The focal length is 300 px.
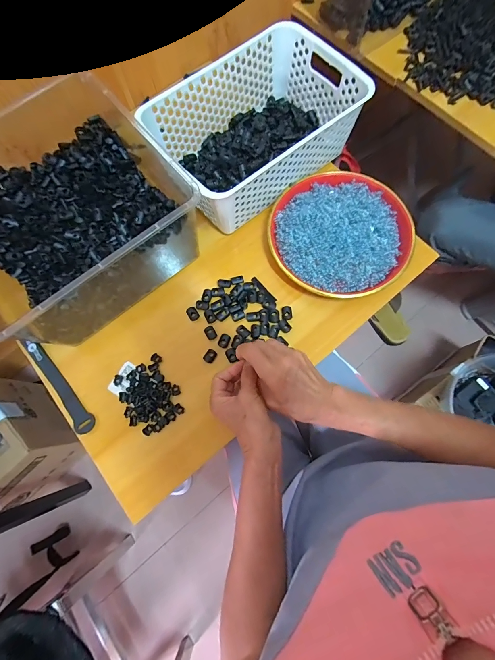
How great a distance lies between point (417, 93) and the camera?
0.581m

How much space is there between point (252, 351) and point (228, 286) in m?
0.167

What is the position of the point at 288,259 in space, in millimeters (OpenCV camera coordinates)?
(63, -109, 470)

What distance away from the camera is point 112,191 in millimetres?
481

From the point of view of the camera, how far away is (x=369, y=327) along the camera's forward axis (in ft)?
3.163

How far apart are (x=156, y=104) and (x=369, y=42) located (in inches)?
19.11

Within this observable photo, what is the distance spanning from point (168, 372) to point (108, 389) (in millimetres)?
89

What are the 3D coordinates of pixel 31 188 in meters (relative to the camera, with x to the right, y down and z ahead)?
(-0.333, -0.218, 0.466)

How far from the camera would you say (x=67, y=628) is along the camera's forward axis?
52.1 centimetres

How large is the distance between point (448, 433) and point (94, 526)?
99.3cm

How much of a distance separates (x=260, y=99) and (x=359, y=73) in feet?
0.614

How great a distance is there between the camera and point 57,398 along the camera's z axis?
17.59 inches

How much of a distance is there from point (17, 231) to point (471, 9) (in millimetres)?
955

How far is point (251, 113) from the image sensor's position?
1.805ft

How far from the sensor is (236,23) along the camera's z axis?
60.4 cm

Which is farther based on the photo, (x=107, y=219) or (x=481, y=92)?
(x=481, y=92)

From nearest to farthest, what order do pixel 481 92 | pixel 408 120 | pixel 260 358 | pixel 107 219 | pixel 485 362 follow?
1. pixel 260 358
2. pixel 107 219
3. pixel 481 92
4. pixel 485 362
5. pixel 408 120

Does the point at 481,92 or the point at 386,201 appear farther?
the point at 481,92

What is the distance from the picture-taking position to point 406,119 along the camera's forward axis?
812 millimetres

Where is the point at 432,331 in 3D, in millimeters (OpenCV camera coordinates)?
(572, 3, 935)

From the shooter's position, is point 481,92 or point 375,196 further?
point 481,92

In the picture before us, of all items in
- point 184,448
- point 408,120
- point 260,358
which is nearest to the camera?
point 260,358

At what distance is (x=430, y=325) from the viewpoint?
93.9cm
